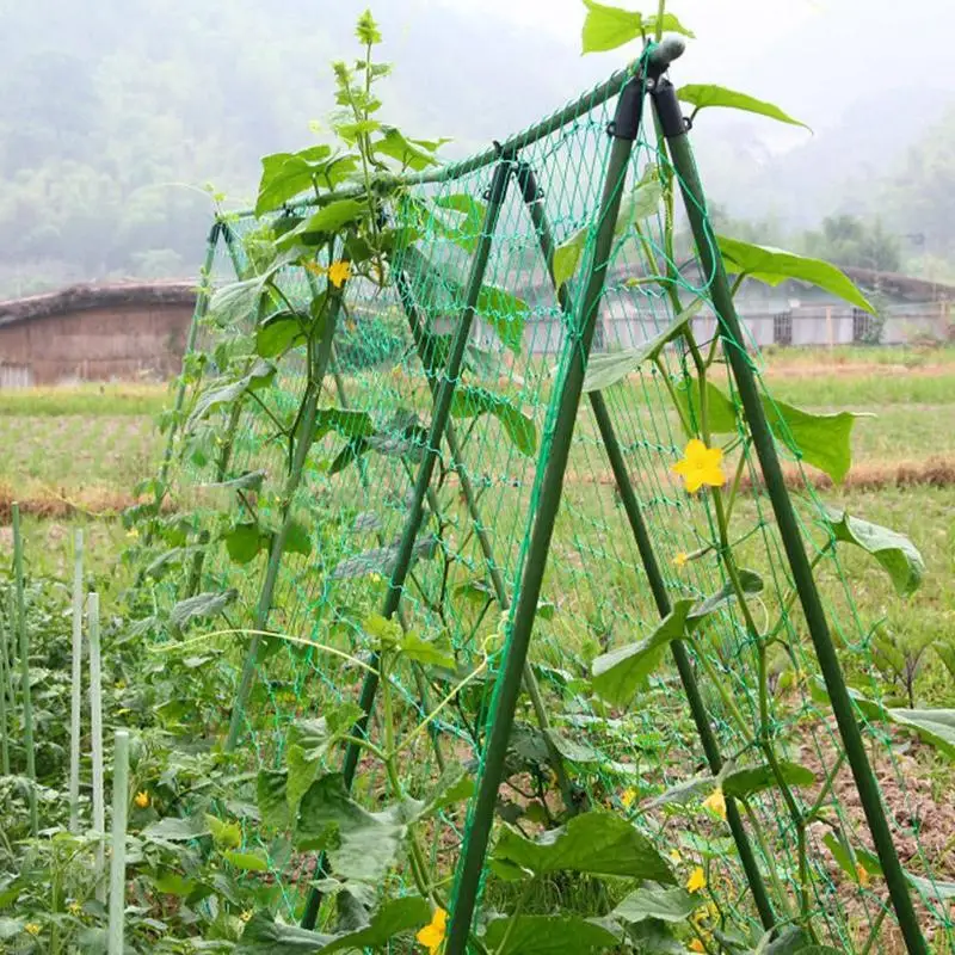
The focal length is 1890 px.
depth from camera for the green plastic coated pole at pixel (426, 475)
Report lengths in metres.
Answer: Around 4.10 metres.
How far back from the lens is the green support stake at pixel (648, 564)? Report lengths in metres.
Answer: Around 3.83 metres.
Along its longest axis, how long is the green plastic coated pole at pixel (426, 475)? Report lengths in metres.
Answer: Around 1.71 metres.
